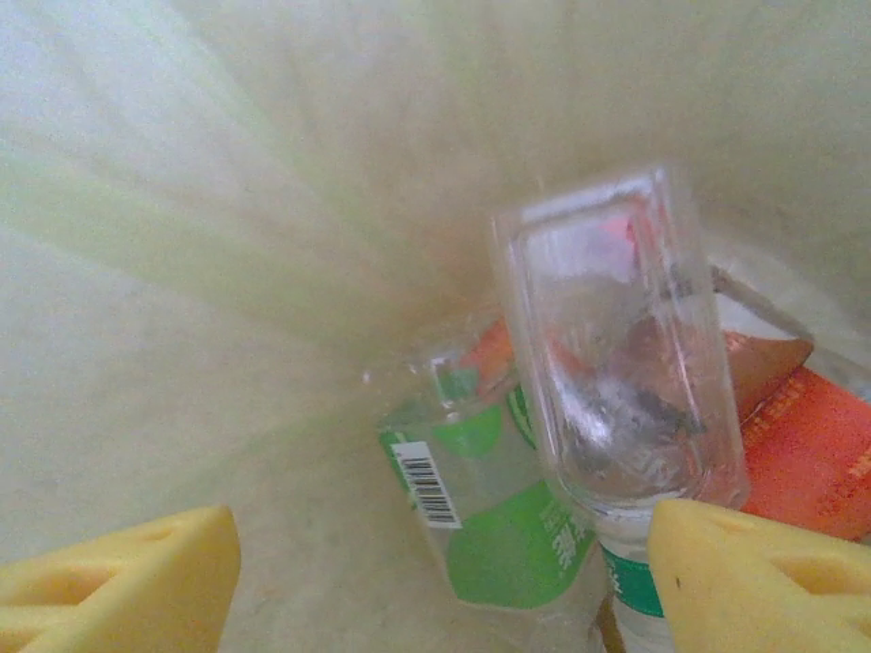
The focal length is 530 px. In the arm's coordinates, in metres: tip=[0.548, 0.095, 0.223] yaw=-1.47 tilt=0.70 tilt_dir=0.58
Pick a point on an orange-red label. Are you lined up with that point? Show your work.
Orange-red label: pixel (803, 442)
Spot straight below the gripper: (540, 474)
Gap right in the image ≈ 0.086 m
Gap up in the image ≈ 0.008 m
Image right, in the arm's axes = (cos(yaw), sin(yaw)) = (cos(-1.47), sin(-1.47)) = (0.101, -0.995)
Image up, in the arm's axes = (-sin(yaw), cos(yaw)) = (0.995, 0.101)
Move = gap right × image right + gap up × image up = 0.086 × (0.101, -0.995) + 0.008 × (0.995, 0.101) = (0.017, -0.085) m
Target = tip + move = (0.548, 0.095) + (0.017, -0.085) = (0.565, 0.010) m
Distance to move = √(0.017² + (-0.085)²) = 0.087 m
Lined up (within 0.02 m)? 0.087 ≥ 0.02, so no
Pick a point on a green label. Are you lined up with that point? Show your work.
Green label: pixel (477, 510)
Spot straight below the gripper: (540, 474)
Gap right in the image ≈ -0.021 m
Gap up in the image ≈ -0.011 m
Image right, in the arm's axes = (cos(yaw), sin(yaw)) = (cos(-1.47), sin(-1.47)) = (0.101, -0.995)
Image up, in the arm's axes = (-sin(yaw), cos(yaw)) = (0.995, 0.101)
Move = gap right × image right + gap up × image up = -0.021 × (0.101, -0.995) + (-0.011) × (0.995, 0.101) = (-0.013, 0.020) m
Target = tip + move = (0.548, 0.095) + (-0.013, 0.020) = (0.535, 0.115) m
Distance to move = √((-0.013)² + 0.020²) = 0.024 m
Lined up (within 0.02 m)? 0.024 ≥ 0.02, so no
